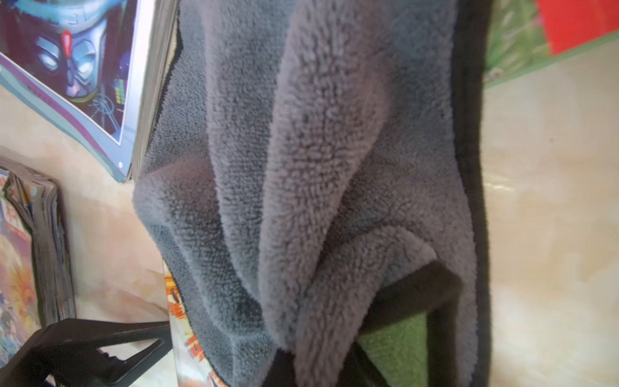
The estimated depth of point (556, 249) from the camera is 0.084 m.
The estimated depth of point (145, 334) from the camera is 0.148 m.
The estimated depth of point (514, 320) from the camera is 0.094 m.
The estimated depth of point (461, 188) from the camera is 0.080 m.
The estimated depth of point (59, 231) from the camera is 0.184 m.
The estimated depth of point (507, 371) from the camera is 0.099 m.
